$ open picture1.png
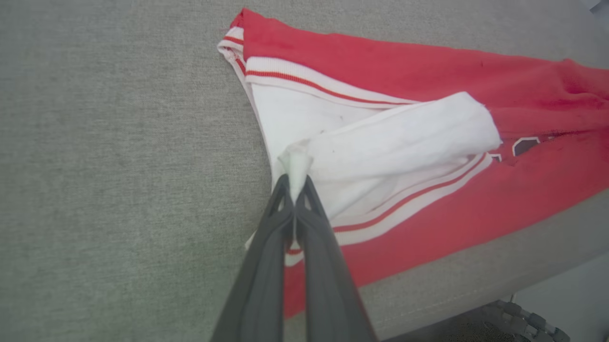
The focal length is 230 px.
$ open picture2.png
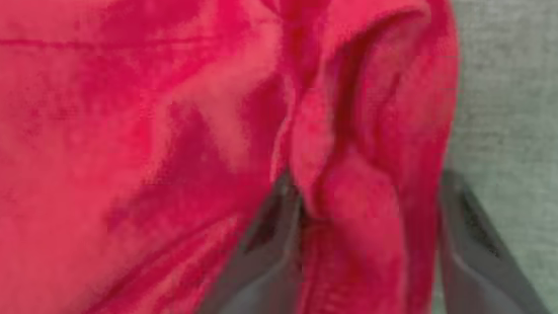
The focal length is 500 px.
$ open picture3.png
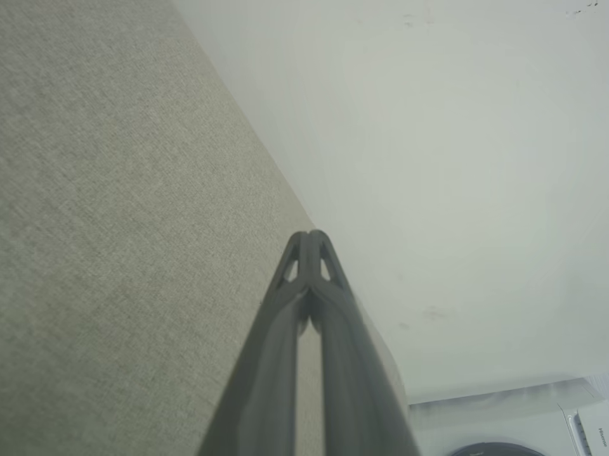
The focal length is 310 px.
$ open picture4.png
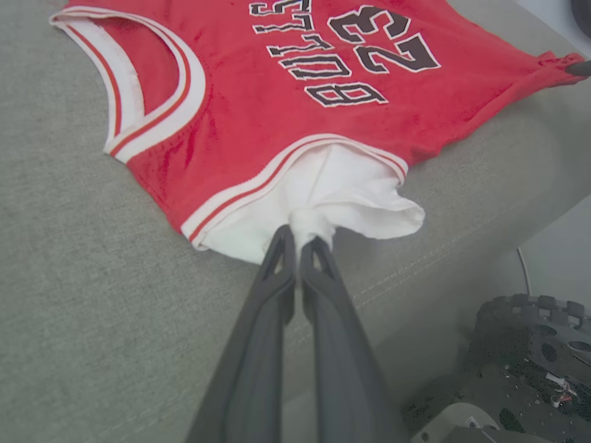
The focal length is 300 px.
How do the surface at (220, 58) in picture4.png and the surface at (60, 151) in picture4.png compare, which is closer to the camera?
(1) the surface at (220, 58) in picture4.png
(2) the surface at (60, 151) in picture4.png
2
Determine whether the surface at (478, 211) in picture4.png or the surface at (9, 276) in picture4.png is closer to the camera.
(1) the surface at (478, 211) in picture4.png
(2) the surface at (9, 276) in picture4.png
2
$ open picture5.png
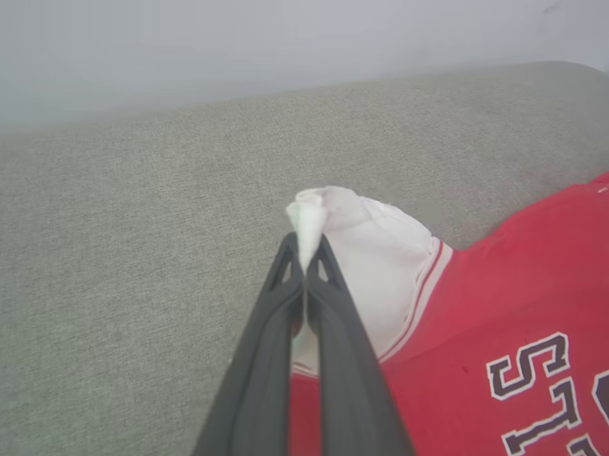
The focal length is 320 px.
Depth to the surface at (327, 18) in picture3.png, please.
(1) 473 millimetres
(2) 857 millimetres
1
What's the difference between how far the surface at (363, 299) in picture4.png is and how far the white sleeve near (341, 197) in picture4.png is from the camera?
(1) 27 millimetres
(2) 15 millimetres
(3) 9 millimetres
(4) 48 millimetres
4
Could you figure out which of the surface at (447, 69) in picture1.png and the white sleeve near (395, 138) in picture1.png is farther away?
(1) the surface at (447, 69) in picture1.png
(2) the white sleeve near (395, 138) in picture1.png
1
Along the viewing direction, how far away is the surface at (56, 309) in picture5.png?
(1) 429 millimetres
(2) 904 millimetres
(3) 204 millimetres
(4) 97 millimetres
3
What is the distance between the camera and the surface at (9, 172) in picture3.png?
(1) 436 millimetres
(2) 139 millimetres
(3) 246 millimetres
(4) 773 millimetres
2
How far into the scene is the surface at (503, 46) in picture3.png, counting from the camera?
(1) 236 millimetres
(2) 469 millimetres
2
